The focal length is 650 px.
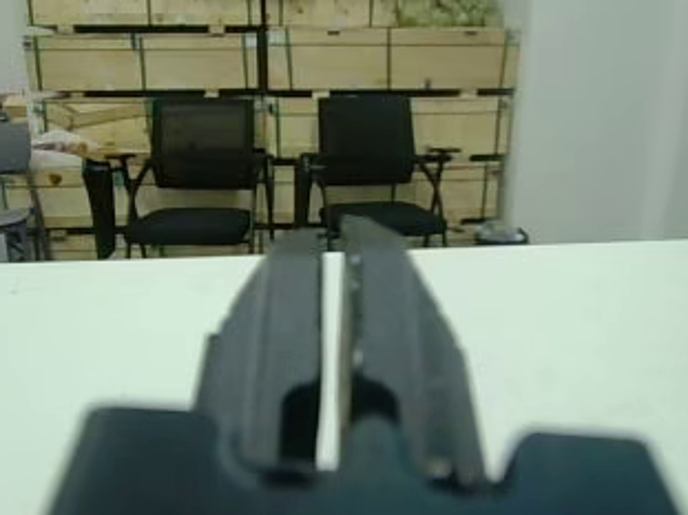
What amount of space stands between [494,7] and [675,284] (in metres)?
2.49

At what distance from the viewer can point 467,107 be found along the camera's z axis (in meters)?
2.79

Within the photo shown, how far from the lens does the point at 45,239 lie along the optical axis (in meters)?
2.49

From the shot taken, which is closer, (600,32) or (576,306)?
(576,306)

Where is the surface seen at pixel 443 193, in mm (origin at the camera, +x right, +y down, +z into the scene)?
(430, -276, 2866)

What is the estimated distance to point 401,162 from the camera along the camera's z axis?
2610mm

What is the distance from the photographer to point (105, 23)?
8.691 feet

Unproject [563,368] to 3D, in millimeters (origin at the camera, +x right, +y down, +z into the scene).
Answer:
(139, 71, 415)

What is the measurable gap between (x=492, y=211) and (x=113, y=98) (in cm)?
165.9

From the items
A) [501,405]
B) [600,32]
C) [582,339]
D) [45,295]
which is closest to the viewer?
[501,405]

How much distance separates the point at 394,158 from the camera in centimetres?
260.0

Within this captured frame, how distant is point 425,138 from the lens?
2814 millimetres

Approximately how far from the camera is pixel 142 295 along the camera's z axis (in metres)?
0.56

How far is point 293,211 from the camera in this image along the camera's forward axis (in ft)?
8.90

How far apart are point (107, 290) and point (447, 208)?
242.7 centimetres

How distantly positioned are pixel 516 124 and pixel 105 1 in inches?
66.97

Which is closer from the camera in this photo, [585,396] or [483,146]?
[585,396]

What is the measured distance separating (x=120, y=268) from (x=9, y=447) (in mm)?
333

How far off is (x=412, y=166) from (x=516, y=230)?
0.49 metres

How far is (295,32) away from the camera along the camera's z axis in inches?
105.95

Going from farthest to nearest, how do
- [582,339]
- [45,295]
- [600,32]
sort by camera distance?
[600,32], [45,295], [582,339]

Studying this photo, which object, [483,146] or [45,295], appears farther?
[483,146]

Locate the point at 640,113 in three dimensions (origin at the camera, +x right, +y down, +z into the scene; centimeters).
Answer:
(111.9, -54.1, 254.5)
